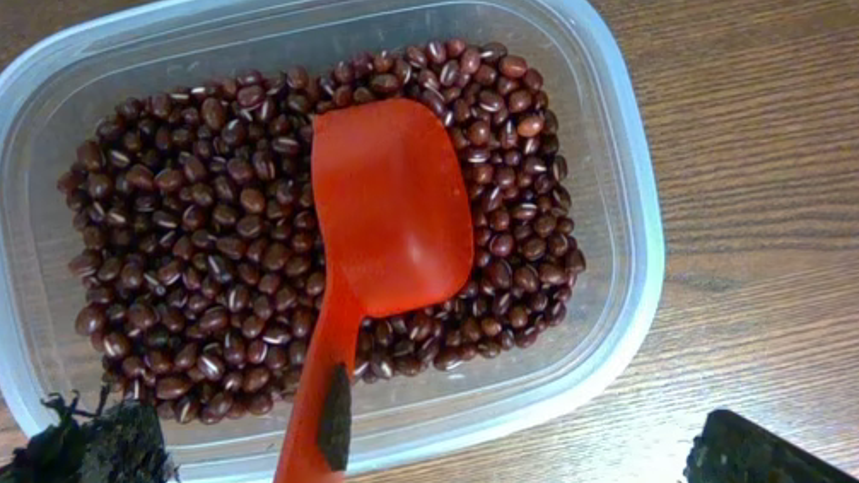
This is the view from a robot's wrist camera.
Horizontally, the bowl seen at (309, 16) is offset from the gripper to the left.
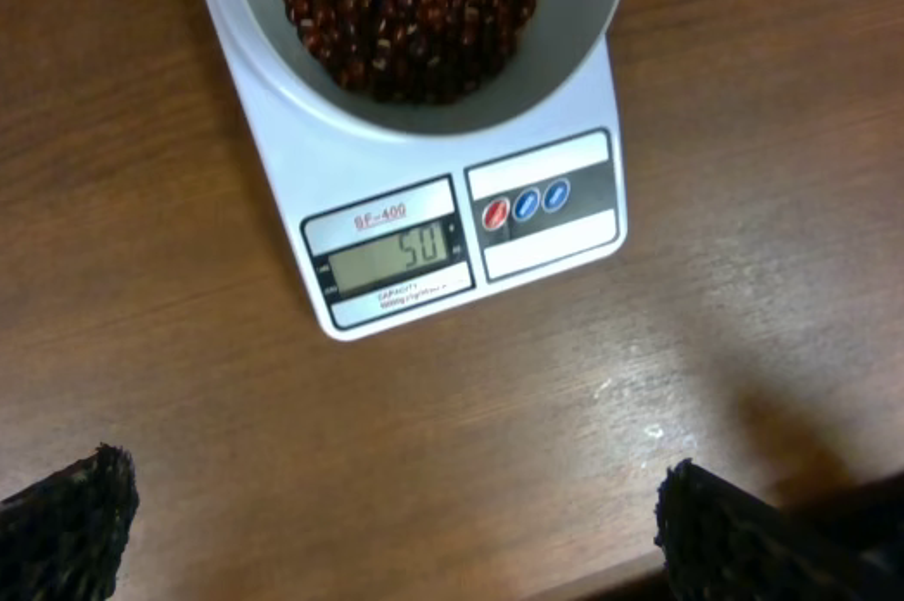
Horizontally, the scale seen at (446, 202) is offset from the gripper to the right.
